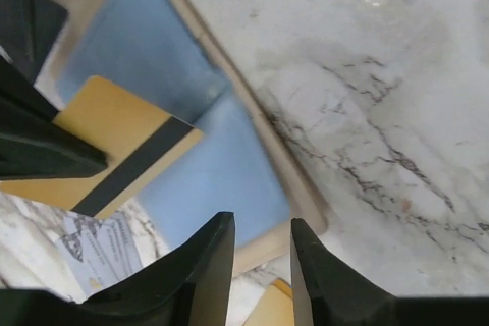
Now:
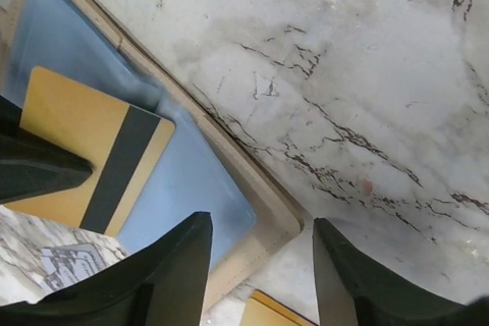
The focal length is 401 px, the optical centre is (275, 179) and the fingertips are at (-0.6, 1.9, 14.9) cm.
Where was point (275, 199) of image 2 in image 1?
[307, 198]
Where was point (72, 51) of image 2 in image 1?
[150, 37]
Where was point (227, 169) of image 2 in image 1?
[272, 165]
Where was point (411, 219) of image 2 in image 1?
[438, 238]
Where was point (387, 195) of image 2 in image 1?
[422, 214]
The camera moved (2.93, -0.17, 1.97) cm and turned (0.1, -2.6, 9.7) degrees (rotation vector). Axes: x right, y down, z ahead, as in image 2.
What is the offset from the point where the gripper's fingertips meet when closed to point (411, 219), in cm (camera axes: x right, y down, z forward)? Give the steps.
Match in image 1: (438, 238)
Lens distortion: small
With the camera's turn undone = (438, 238) rotated by (-0.1, 2.6, -9.7) degrees = (467, 209)
Disparity in x = 467 − 411 = 56 px
Pixels from centre = 467 − 275 = 192 px
Depth = (focal length × move right − pixels from centre × move ahead) / disparity = (401 × 2.93 − 192 × 1.97) / 56 = (1174.93 − 378.24) / 56 = 796.69 / 56 = 14.2 cm
Right of the camera = (x − centre x) × depth / focal length = (411 − 275) × 14.2 / 401 = 4.8 cm
Down from the camera = (y − centre y) × depth / focal length = (219 − 179) × 14.2 / 401 = 1.4 cm
From the fingertips = (right, down, depth) − fingertips = (4.8, 1.4, 14.2) − (-0.6, 1.9, 14.9) = (5.4, -0.5, -0.7) cm
Would the fingertips close on that exact spot? no
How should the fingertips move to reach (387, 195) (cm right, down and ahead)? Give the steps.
Match in image 1: (422, 214)
Lens distortion: small
With the camera's turn undone = (422, 214) rotated by (-0.1, 2.6, -9.7) degrees = (447, 188)
Disparity in x = 447 − 387 = 60 px
Pixels from centre = 447 − 275 = 172 px
Depth = (focal length × move right − pixels from centre × move ahead) / disparity = (401 × 2.93 − 172 × 1.97) / 60 = (1174.93 − 338.84) / 60 = 836.09 / 60 = 13.9 cm
Right of the camera = (x − centre x) × depth / focal length = (387 − 275) × 13.9 / 401 = 3.9 cm
Down from the camera = (y − centre y) × depth / focal length = (195 − 179) × 13.9 / 401 = 0.6 cm
From the fingertips = (right, down, depth) − fingertips = (3.9, 0.6, 13.9) − (-0.6, 1.9, 14.9) = (4.5, -1.3, -1.0) cm
Would the fingertips close on that exact spot? maybe
